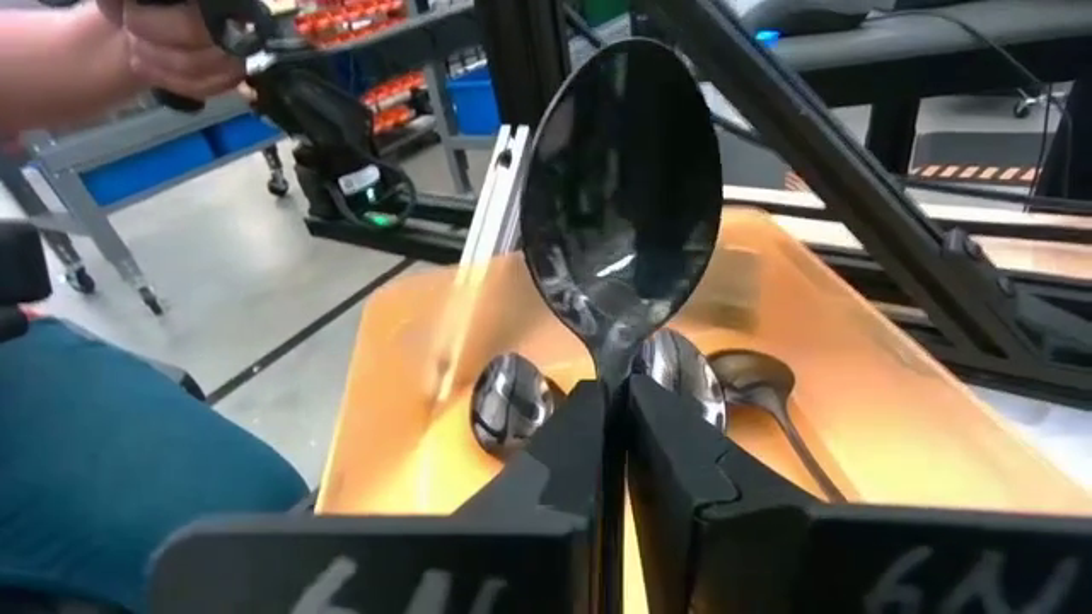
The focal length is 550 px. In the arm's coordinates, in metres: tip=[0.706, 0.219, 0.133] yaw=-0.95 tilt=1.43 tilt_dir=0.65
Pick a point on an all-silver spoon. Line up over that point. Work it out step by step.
All-silver spoon: at (623, 188)
Going straight down, the gripper lands at: (604, 402)
Gap right in the picture ≈ 0.010 m
Gap up in the picture ≈ 0.025 m
Picture right, in the arm's axes = (cos(yaw), sin(yaw)) = (cos(-0.95), sin(-0.95)) = (0.582, -0.813)
Picture up, in the arm's axes = (-sin(yaw), cos(yaw)) = (0.813, 0.582)
Move = gap right × picture right + gap up × picture up = 0.010 × (0.582, -0.813) + 0.025 × (0.813, 0.582) = (0.026, 0.006) m
Target = tip + move = (0.706, 0.219) + (0.026, 0.006) = (0.732, 0.225) m
Length of the move = √(0.026² + 0.006²) = 0.027 m
Lined up to begin with (within 0.02 m)? 0.027 ≥ 0.02, so no
